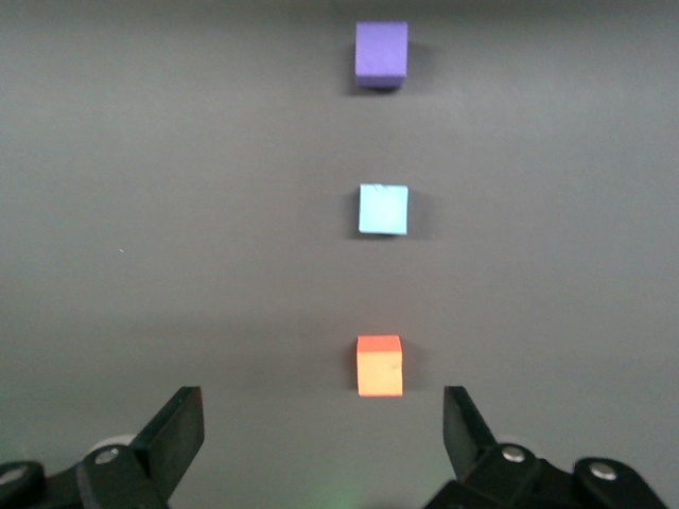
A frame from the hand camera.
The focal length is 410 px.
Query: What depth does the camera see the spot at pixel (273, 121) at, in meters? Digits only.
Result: 0.571
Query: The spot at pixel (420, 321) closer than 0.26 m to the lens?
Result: Nope
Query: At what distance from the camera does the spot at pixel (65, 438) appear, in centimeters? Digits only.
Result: 67.4
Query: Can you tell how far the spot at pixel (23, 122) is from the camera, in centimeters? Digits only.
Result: 59.5
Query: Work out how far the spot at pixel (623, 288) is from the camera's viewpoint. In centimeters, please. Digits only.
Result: 57.3
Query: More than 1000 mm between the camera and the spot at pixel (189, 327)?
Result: Nope
